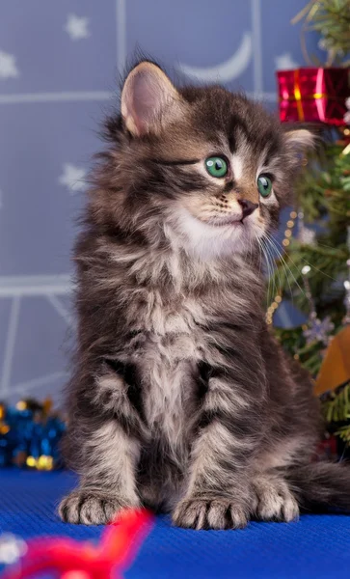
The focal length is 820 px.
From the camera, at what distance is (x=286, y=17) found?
123 inches

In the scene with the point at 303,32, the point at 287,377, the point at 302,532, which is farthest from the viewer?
the point at 303,32

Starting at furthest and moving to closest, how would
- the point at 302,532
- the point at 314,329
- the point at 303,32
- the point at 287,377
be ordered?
the point at 303,32 > the point at 314,329 > the point at 287,377 > the point at 302,532

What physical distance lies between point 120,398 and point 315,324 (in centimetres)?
107

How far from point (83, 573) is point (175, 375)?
841 millimetres

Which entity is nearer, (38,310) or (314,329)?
(314,329)

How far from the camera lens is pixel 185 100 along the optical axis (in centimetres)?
178

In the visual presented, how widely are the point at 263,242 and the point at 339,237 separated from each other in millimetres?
998

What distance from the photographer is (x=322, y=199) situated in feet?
8.75

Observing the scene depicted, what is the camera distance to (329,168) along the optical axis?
2.65 meters

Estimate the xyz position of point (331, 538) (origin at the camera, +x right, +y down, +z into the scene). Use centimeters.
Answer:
(29, 46, 150)

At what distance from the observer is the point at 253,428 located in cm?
168

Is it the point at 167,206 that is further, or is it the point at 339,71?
the point at 339,71

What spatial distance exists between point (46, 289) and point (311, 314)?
1.03 metres

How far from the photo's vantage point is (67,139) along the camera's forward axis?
10.3 ft

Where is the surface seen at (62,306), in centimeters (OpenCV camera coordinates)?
(-42, 6, 308)

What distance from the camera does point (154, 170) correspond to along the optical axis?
1.69 metres

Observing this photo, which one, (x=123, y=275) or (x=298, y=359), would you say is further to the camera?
(x=298, y=359)

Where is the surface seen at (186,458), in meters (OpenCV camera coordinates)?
(0.02, 0.36, 1.72)

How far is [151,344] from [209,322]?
13 centimetres

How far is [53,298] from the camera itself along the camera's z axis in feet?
10.1

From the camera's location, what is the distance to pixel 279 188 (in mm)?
1913

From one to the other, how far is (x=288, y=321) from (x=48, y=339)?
91cm
